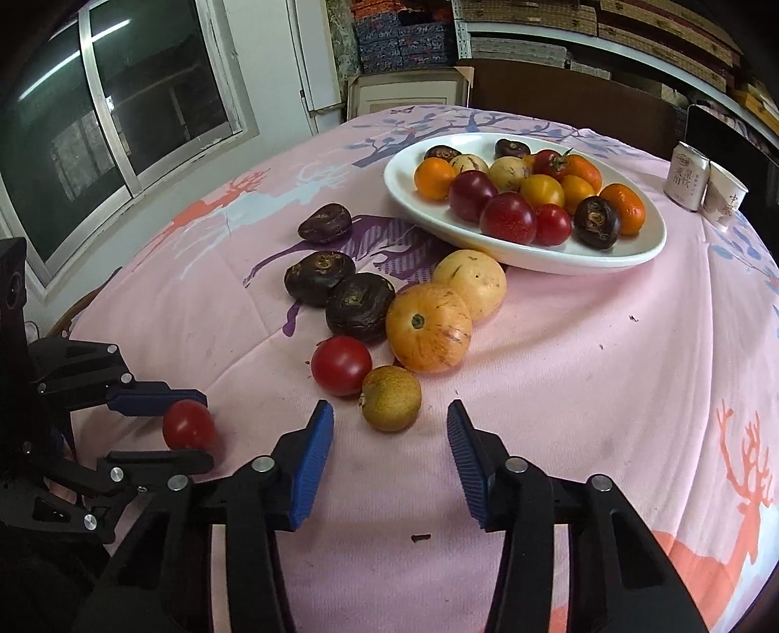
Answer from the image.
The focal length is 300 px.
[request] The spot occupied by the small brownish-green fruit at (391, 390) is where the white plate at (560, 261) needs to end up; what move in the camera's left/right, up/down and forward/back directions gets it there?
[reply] 0.091m to the left, 0.062m down and 0.018m back
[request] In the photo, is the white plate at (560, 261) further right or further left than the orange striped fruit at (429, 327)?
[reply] Right
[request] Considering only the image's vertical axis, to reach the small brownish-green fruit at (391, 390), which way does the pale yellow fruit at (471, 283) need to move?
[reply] Down
